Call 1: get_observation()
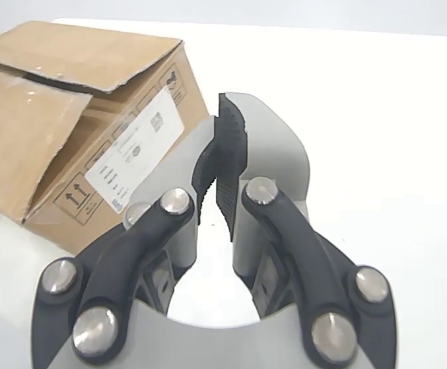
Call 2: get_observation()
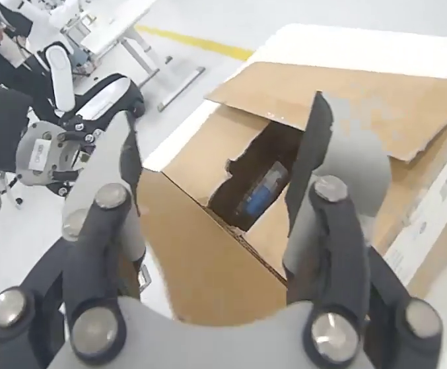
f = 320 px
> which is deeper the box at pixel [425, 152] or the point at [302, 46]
the point at [302, 46]
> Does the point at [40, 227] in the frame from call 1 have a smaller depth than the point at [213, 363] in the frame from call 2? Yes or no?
no
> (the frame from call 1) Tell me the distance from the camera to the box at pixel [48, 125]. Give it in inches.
10.9 inches
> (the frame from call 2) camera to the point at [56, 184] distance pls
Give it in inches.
14.0 inches
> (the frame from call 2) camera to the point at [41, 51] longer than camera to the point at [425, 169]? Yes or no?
yes
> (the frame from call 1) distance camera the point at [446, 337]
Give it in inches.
11.5 inches
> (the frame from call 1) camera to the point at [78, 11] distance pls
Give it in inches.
82.3 inches
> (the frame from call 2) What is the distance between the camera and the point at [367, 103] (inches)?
11.9 inches
